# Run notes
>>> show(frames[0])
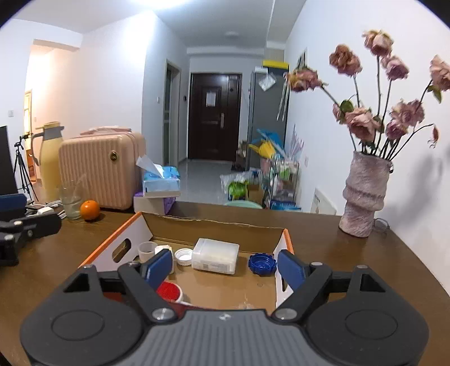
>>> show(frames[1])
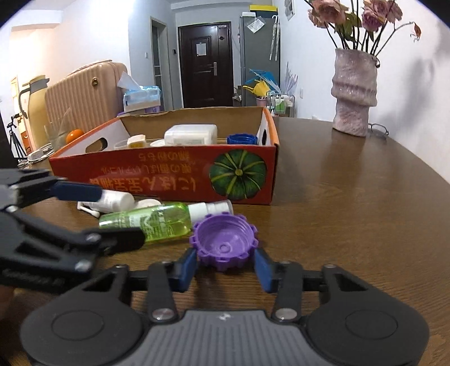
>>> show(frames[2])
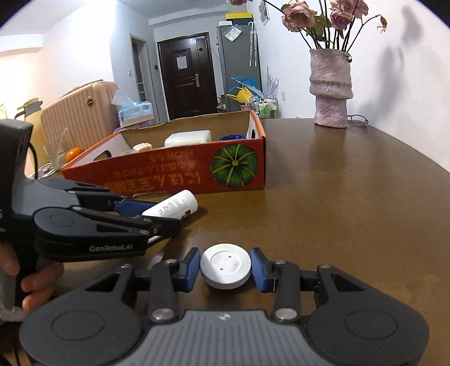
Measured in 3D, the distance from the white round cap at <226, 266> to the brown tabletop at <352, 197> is 8 inches.
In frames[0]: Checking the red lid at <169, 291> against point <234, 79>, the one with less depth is the red lid at <169, 291>.
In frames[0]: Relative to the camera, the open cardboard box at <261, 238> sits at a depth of 17 inches.
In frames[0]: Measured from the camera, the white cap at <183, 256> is 16 inches away.
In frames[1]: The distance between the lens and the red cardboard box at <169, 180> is 9 inches.
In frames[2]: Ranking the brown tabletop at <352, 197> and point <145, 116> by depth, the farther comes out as point <145, 116>.
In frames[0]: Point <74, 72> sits 86 inches from the camera.
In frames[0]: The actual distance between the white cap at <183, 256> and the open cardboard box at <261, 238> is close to 7 inches.
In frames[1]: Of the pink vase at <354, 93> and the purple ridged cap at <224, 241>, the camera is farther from the pink vase.
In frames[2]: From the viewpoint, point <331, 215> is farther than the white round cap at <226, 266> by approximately 3 inches.
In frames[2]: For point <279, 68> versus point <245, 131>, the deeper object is point <279, 68>.
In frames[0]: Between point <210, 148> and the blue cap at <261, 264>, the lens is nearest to the blue cap at <261, 264>.
